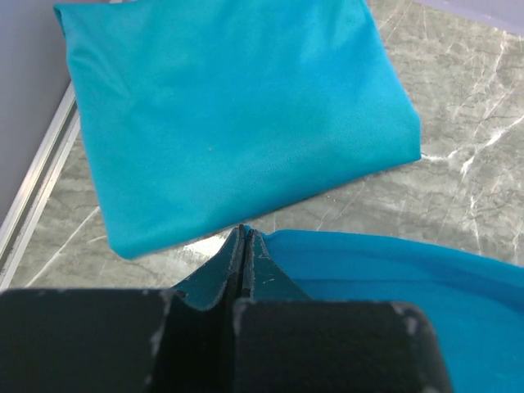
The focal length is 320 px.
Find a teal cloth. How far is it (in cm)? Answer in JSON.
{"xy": [228, 110], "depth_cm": 24.1}
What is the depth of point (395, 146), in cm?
24.6
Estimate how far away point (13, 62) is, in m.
0.24
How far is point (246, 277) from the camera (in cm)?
9.1
